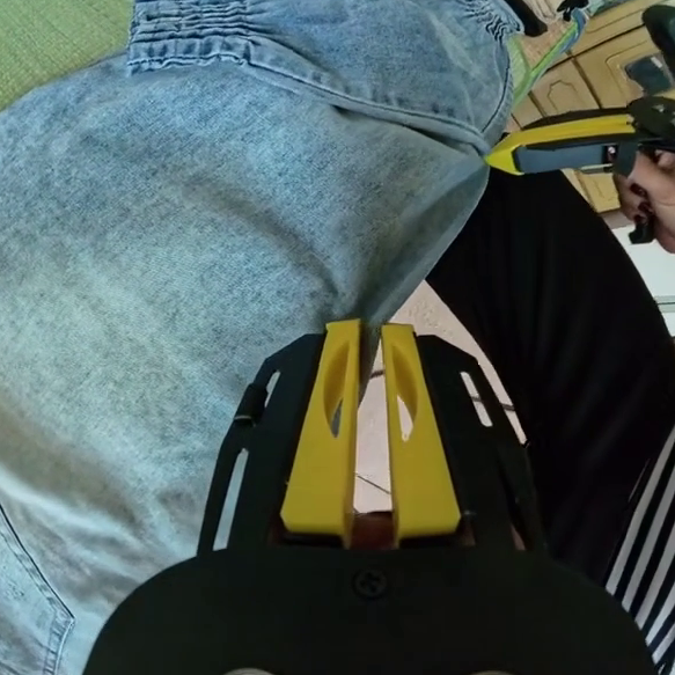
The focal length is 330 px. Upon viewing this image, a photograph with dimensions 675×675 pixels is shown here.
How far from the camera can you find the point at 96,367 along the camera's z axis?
0.537 feet

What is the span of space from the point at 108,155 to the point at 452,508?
255 mm

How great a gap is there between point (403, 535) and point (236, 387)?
0.154 meters

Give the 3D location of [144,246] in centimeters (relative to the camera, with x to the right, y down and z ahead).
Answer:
(-11.9, -5.5, 17.6)

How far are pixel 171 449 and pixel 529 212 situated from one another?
373mm

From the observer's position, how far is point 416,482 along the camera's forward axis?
68mm

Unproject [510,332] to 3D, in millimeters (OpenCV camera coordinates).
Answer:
(185, -5, 319)

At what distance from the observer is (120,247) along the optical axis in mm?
171

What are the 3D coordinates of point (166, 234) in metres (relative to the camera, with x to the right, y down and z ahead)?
(-0.106, -0.063, 0.181)

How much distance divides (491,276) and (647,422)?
0.226m

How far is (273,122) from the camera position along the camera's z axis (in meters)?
0.202

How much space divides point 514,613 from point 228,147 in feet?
0.841

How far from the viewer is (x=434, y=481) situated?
0.068 meters

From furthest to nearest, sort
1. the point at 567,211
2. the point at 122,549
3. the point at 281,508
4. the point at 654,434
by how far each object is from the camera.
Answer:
the point at 567,211 → the point at 654,434 → the point at 122,549 → the point at 281,508

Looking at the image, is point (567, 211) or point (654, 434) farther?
point (567, 211)

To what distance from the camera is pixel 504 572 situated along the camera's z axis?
1.73 inches

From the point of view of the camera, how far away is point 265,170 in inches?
7.95

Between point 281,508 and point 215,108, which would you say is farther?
point 215,108

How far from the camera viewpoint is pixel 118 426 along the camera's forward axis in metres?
0.166

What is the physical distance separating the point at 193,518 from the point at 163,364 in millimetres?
96

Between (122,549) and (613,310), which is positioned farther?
(613,310)

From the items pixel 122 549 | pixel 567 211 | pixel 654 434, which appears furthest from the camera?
pixel 567 211

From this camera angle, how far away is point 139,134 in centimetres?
17.0
